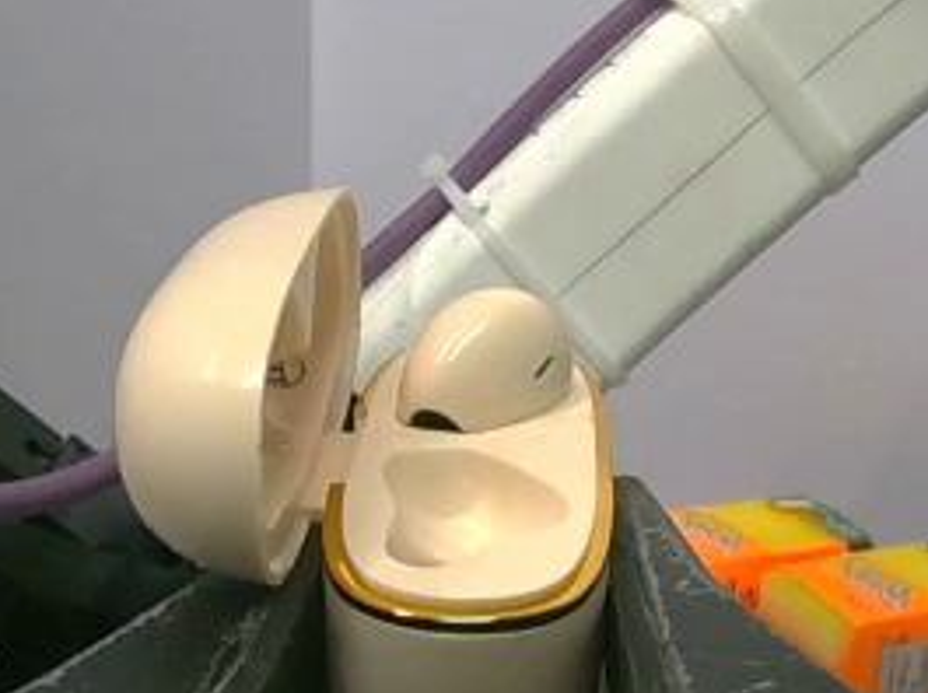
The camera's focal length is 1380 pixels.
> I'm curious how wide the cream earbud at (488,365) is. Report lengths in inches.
0.6
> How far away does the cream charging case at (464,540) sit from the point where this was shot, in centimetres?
10.9
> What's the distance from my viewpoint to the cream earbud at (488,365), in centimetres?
12.4
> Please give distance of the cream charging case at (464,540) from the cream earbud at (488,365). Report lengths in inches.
0.8
